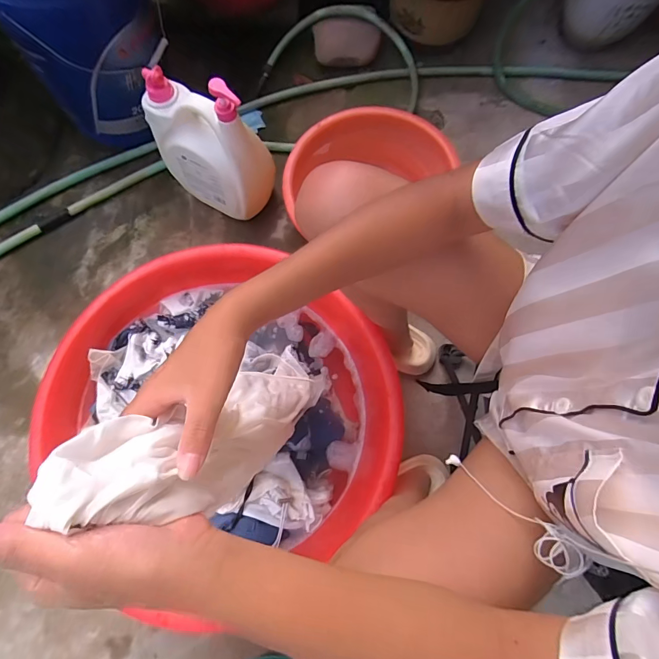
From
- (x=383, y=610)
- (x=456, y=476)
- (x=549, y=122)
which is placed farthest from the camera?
(x=456, y=476)

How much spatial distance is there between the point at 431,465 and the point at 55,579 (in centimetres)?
61.8

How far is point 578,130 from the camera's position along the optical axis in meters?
0.24

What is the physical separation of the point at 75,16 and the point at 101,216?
37.7cm

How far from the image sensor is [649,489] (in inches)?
9.53

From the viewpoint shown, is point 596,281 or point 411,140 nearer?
point 596,281

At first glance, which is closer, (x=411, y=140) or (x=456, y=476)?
(x=456, y=476)

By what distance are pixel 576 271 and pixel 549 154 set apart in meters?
0.09

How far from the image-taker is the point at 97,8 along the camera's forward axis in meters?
0.66

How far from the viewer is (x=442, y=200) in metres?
0.31

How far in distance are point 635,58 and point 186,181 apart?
1129 mm

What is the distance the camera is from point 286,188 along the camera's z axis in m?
0.80

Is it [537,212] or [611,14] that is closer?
[537,212]

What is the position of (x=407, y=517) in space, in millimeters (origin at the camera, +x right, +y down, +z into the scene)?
(79, 190, 380)

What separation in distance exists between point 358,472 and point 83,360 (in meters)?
0.51

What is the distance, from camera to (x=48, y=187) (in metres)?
0.87

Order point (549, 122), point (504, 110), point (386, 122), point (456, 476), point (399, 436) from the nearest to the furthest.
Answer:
point (549, 122) → point (456, 476) → point (399, 436) → point (386, 122) → point (504, 110)

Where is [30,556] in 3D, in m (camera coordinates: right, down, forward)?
(-0.146, 0.111, 0.184)

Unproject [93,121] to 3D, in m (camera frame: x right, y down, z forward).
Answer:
(-0.535, -0.471, 0.850)

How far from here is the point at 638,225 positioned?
234 mm

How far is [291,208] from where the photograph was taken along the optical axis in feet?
2.68

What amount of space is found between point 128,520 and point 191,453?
4.6 centimetres

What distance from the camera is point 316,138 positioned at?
2.557 feet
